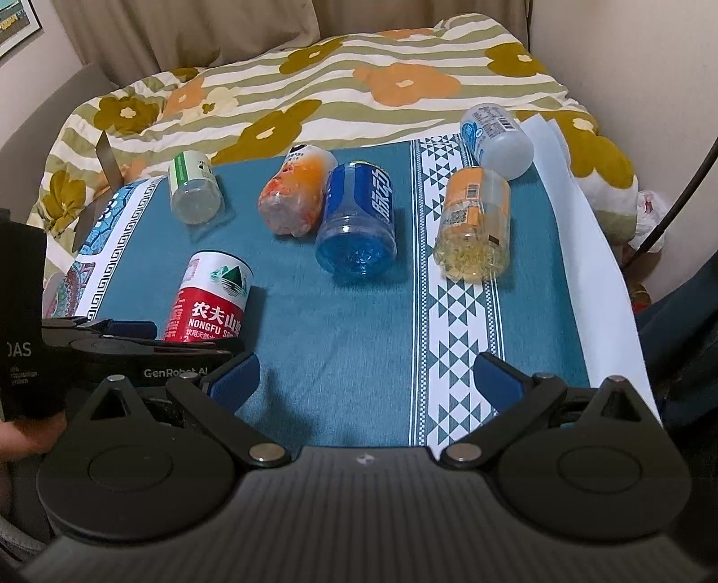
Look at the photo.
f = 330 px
[request] Which one is more distant from the lens: pixel [182, 20] or pixel [579, 155]?
[reply] pixel [182, 20]
[request] Is it pixel [411, 309] or pixel [182, 61] that's farther from the camera?
[reply] pixel [182, 61]
[request] What's the z-distance of pixel [180, 118] from the camera in centimetres? A rough figure will do. Leave out the unit.
[reply] 103
[request] Let me know the depth of pixel [372, 178]. (Unit: centimetres) A rough figure will do. Leave out the unit.
[reply] 28
[request] I'd like the distance from the camera to pixel [287, 23]. (Unit: centimetres) A rough figure will do. Leave out the unit.
[reply] 113
